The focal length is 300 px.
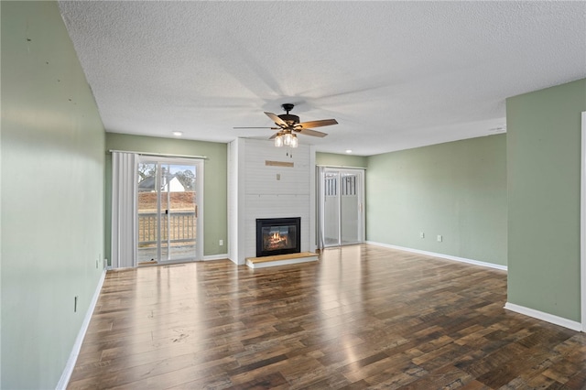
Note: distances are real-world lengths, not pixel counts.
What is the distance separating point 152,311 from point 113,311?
44 centimetres

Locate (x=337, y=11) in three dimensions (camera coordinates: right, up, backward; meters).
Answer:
(0.28, 1.16, -1.89)

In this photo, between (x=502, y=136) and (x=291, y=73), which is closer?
(x=291, y=73)

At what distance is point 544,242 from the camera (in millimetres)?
3232

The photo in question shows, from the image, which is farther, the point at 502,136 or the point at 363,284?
the point at 502,136

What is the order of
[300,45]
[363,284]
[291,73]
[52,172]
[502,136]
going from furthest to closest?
[502,136] > [363,284] > [291,73] > [300,45] > [52,172]

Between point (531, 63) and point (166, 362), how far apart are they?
4.01 metres

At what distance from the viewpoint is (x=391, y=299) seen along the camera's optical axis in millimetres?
3816

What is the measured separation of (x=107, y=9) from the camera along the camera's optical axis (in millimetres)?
1886

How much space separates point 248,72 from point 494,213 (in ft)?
17.2

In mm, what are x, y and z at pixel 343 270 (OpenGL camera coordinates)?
(916, -1361, -5367)

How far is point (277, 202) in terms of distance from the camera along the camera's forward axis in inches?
248

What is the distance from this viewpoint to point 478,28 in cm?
209

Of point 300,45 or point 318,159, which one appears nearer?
point 300,45

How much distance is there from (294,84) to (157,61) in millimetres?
1295

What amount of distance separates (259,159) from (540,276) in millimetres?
4708

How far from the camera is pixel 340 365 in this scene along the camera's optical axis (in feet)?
7.58

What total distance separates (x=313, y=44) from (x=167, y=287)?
3840 millimetres

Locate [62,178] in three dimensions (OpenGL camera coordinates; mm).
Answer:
(-1555, 108, -2012)

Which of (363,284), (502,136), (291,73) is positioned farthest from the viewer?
(502,136)

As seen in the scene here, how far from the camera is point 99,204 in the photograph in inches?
173

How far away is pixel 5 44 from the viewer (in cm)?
112

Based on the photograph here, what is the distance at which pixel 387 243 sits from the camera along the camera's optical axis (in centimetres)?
782
